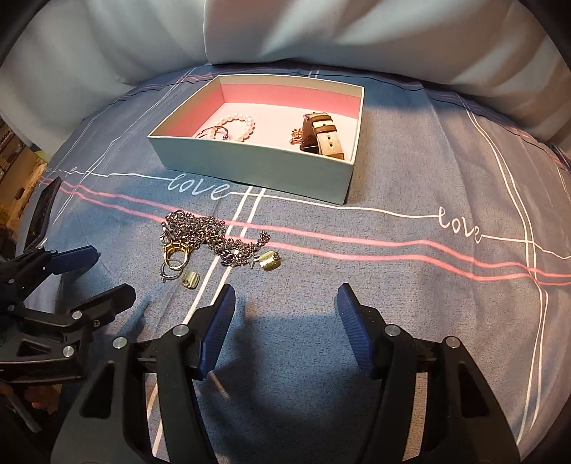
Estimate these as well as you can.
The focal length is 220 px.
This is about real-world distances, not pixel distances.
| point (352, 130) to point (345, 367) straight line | 24cm |
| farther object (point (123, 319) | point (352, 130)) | Point (352, 130) |
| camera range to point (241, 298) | 14cm |
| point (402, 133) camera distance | 22cm |
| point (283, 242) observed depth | 16cm |
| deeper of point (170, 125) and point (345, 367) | Point (170, 125) |
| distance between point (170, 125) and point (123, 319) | 20cm |
